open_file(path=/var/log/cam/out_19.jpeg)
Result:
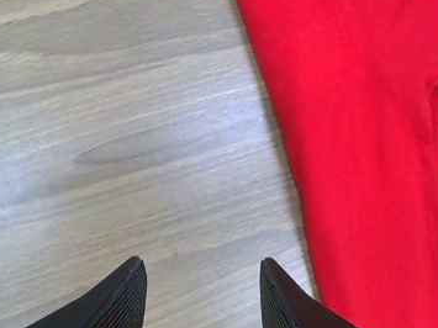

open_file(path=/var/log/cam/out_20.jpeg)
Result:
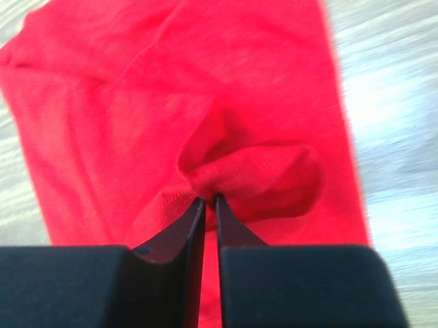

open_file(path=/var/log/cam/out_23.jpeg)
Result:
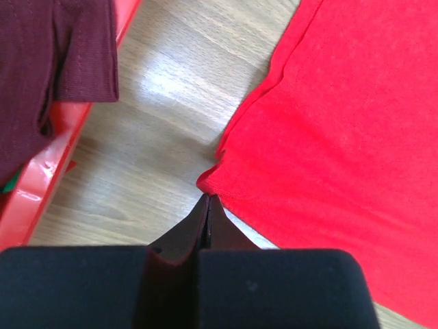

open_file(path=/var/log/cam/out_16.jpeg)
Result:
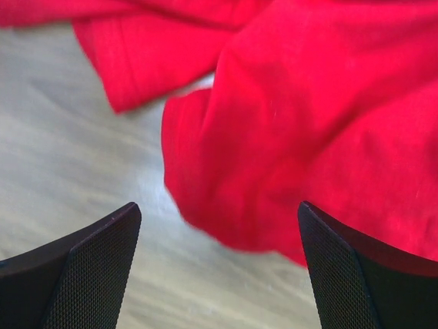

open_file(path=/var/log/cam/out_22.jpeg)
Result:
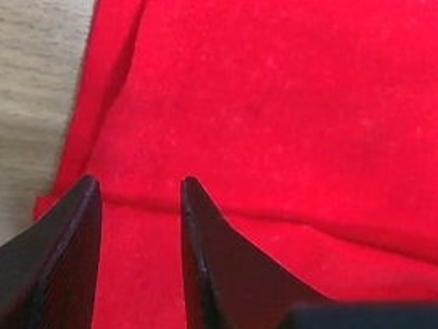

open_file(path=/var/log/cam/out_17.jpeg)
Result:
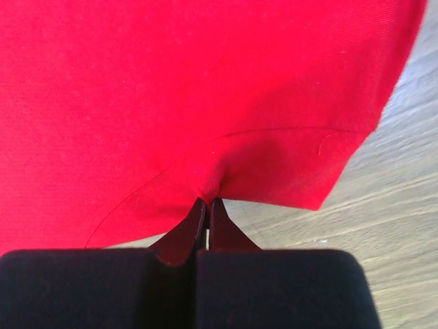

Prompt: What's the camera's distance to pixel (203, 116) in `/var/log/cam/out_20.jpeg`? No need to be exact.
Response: 18 cm or so.

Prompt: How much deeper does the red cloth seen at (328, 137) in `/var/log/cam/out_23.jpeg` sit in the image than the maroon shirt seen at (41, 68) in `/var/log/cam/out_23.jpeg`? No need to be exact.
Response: By about 12 cm.

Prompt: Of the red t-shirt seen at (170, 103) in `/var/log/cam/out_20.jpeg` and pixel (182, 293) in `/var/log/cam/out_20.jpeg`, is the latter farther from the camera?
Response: no

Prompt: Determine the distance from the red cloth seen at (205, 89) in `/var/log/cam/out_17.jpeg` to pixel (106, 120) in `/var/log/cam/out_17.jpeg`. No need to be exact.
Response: approx 6 cm

